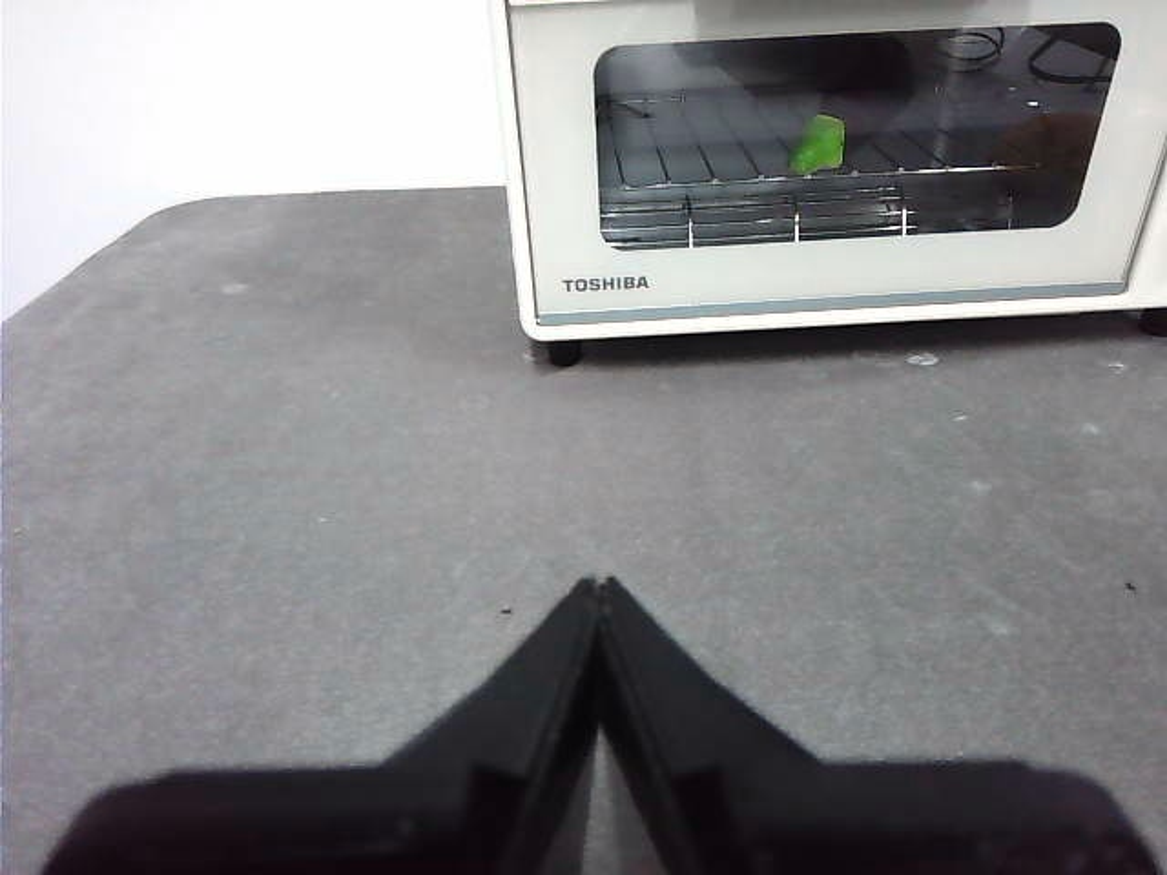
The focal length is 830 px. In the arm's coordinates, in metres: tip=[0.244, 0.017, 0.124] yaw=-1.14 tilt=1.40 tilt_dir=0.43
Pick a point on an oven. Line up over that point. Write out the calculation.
Oven: pixel (823, 163)
Going straight down, the gripper lands: below the image
Error right in the image ≈ 0.102 m
Error up in the image ≈ 0.296 m
Image right, in the arm's axes = (cos(yaw), sin(yaw)) = (cos(-1.14), sin(-1.14)) = (0.418, -0.909)
Image up, in the arm's axes = (-sin(yaw), cos(yaw)) = (0.909, 0.418)
Move = error right × image right + error up × image up = 0.102 × (0.418, -0.909) + 0.296 × (0.909, 0.418) = (0.312, 0.031) m
Target = tip + move = (0.244, 0.017) + (0.312, 0.031) = (0.556, 0.048) m
Distance to move = √(0.312² + 0.031²) = 0.314 m
Lined up before moving (within 0.02 m)? 0.314 ≥ 0.02, so no
